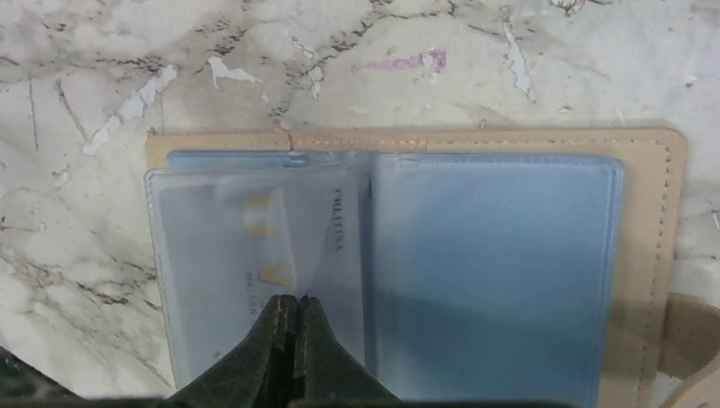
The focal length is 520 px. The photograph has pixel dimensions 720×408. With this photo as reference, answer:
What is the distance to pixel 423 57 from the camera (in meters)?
0.142

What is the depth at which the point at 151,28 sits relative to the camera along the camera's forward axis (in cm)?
17.3

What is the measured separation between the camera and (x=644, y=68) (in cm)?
12.4

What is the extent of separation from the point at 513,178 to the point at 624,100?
0.030 metres

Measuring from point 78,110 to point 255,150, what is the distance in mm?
82

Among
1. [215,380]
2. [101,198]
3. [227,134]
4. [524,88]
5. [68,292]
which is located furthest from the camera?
[68,292]

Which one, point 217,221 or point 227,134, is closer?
point 217,221

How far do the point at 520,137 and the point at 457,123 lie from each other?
0.016 m

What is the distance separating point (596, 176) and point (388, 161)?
0.169 feet

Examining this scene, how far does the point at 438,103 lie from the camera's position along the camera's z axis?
14.3cm

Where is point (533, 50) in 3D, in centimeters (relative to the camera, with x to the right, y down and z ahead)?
(4.1, -3.7, 13.2)

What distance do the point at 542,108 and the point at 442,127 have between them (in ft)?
0.083

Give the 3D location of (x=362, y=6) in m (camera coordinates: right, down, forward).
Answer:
(0.000, -0.053, 0.145)

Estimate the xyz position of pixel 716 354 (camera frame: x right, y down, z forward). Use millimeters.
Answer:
(83, 35, 125)

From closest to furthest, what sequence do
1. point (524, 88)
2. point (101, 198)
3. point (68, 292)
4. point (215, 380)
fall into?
point (215, 380), point (524, 88), point (101, 198), point (68, 292)

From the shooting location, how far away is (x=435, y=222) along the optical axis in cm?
14.4

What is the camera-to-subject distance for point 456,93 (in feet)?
0.463

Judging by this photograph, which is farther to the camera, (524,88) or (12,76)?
(12,76)

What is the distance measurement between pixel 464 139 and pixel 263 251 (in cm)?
6.3

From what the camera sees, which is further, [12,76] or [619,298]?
[12,76]

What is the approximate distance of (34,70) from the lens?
0.199 metres

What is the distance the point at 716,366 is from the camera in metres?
0.120

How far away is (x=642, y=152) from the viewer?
128 millimetres
